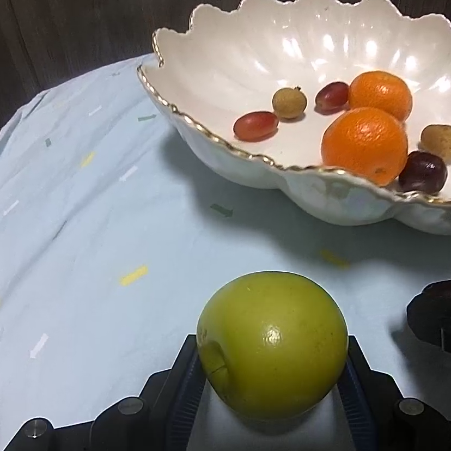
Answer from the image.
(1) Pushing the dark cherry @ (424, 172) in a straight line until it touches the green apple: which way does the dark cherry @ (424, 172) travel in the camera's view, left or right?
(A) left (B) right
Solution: (A)
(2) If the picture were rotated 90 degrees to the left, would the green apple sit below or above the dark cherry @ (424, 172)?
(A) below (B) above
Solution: (A)
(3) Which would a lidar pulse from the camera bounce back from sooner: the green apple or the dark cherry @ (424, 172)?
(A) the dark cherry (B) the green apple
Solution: (B)
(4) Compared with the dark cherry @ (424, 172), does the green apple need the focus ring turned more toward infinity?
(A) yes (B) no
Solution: (B)
